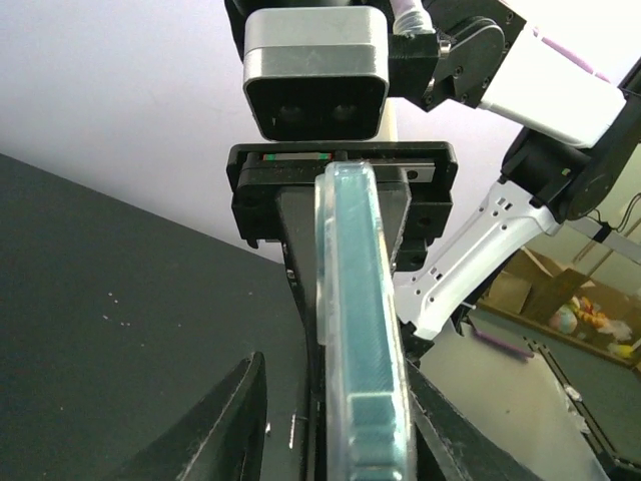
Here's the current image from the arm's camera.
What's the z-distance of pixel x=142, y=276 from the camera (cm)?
55.1 cm

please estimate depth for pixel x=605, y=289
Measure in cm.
296.6 cm

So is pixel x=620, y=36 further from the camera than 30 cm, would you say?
Yes

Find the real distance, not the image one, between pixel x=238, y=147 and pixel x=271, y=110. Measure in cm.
4.7 cm

